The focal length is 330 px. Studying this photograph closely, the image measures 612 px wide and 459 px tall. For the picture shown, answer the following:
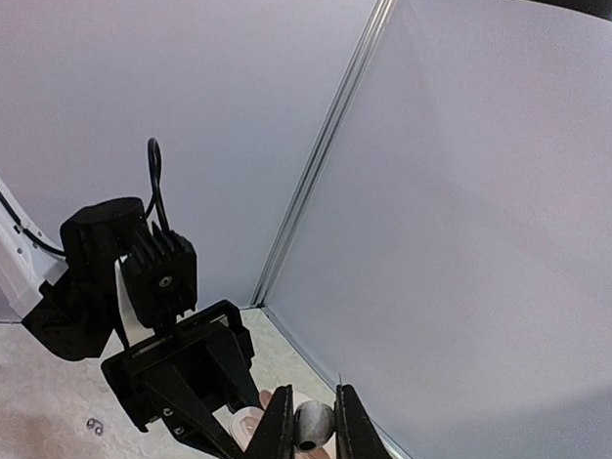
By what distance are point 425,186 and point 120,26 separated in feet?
2.05

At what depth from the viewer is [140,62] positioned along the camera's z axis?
465mm

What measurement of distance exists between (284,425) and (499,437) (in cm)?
63.0

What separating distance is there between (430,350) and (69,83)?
79.9 centimetres

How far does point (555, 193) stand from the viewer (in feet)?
1.45

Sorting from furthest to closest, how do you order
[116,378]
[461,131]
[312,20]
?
[312,20] > [461,131] > [116,378]

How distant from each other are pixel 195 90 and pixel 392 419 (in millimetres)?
779

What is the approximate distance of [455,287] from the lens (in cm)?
56.7

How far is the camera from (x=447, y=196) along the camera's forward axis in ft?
1.93

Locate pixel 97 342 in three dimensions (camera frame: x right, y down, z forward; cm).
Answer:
(-17.6, 9.5, 23.2)

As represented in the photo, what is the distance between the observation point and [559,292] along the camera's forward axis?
0.43 m

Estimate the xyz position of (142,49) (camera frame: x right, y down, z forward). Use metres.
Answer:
(-0.275, -0.301, 0.456)

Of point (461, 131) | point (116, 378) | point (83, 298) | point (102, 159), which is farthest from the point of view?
point (461, 131)

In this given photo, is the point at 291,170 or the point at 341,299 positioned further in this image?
the point at 291,170

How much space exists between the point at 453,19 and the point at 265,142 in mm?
503

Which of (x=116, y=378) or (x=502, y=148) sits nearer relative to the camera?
(x=116, y=378)

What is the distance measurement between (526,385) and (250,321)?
0.65 m

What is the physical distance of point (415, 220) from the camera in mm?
636

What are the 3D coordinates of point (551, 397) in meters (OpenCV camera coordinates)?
(0.417, 0.288, 0.409)

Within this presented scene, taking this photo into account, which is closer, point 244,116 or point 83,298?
point 83,298

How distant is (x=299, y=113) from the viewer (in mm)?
731

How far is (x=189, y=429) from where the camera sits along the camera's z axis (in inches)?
6.66

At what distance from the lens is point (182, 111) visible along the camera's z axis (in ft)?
1.84
